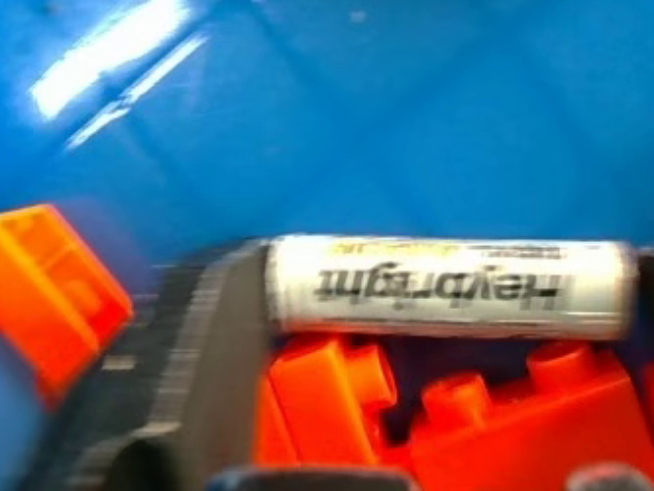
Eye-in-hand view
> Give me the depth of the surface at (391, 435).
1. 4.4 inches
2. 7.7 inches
1
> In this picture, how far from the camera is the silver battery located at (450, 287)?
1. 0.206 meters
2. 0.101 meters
2
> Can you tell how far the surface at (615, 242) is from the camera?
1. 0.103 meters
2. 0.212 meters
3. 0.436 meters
1
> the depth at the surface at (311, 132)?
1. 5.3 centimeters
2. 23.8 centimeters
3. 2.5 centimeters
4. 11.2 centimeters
4
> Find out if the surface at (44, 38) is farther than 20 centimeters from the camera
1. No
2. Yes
1
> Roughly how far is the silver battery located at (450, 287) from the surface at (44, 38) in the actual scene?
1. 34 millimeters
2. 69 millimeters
2
